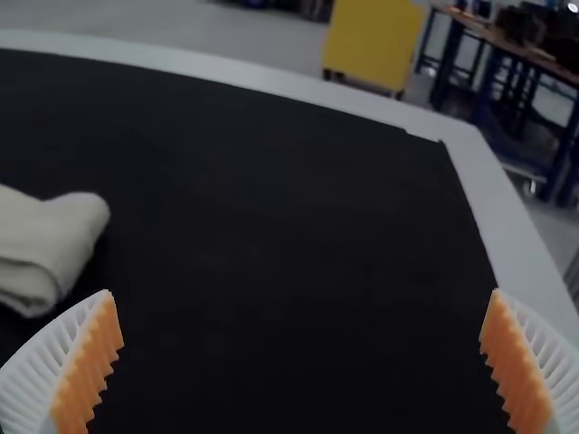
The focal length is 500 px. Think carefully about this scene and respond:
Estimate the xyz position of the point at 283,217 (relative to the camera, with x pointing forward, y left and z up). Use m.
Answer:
(0.531, 0.013, 0.011)

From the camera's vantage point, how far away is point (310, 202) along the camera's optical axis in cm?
57.4

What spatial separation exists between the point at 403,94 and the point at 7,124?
425.6 cm

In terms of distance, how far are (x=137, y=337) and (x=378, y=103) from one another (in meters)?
0.847

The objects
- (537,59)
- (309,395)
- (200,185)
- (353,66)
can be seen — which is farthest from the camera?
(353,66)

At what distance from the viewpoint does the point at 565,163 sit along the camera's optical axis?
3205mm

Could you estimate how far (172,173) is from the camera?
21.98 inches

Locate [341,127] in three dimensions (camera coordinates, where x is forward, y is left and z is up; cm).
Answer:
(82.8, -7.7, 17.0)

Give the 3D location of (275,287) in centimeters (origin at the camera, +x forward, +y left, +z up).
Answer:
(42.7, 1.8, -5.1)

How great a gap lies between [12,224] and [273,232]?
262mm

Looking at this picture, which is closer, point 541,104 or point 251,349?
point 251,349

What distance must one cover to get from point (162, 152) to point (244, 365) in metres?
0.344

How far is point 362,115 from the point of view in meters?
0.940

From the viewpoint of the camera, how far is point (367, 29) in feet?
12.859

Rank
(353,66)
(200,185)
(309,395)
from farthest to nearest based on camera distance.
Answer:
(353,66)
(200,185)
(309,395)

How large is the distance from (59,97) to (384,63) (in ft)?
12.242

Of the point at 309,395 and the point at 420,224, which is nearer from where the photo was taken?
the point at 309,395

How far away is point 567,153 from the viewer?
313.6 centimetres

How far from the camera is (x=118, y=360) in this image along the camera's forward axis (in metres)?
0.315

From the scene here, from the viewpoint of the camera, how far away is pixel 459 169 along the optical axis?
81.1cm

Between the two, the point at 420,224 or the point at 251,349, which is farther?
the point at 420,224

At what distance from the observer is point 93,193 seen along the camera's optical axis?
1.586 feet

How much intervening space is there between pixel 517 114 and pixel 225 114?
14.039 feet
